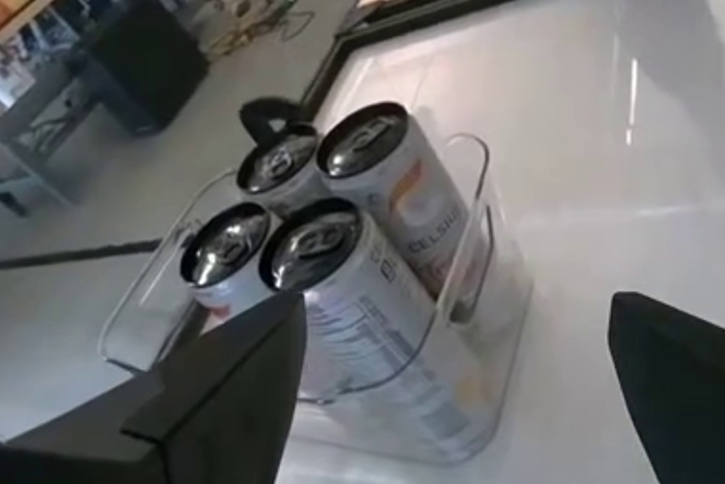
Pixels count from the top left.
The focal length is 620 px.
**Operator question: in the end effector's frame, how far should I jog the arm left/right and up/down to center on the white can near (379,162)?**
left by 0.026 m; down by 0.022 m

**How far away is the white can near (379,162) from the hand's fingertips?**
approx. 0.190 m

